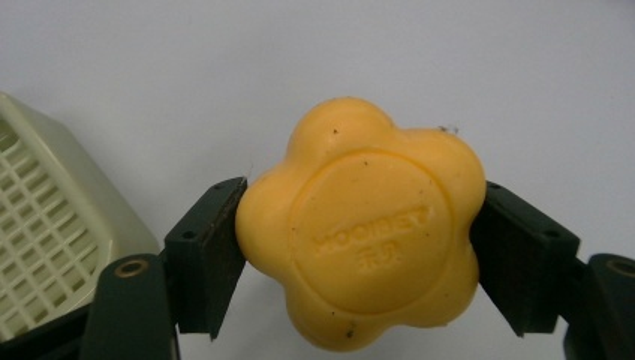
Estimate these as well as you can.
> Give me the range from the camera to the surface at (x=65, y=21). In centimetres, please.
20.2 cm or so.
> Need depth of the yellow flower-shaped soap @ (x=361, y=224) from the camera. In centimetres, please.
That's 7.0 cm.
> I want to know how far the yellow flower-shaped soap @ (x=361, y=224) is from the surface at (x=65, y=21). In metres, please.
Close to 0.239 m.
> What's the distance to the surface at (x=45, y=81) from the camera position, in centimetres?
I'd say 18.8 cm.
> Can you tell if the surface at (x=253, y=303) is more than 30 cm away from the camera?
no
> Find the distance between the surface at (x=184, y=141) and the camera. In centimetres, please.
Estimated at 17.5 cm.
